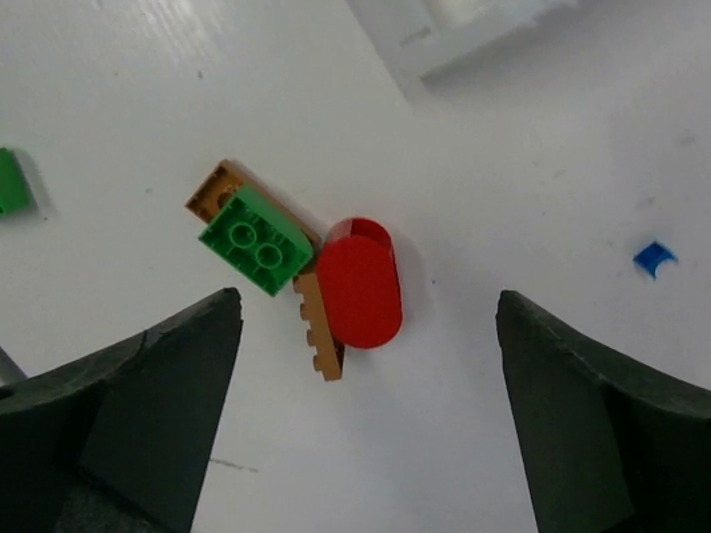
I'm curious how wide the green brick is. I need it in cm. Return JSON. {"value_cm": 4.9}
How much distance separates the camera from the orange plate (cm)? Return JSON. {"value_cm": 27.0}
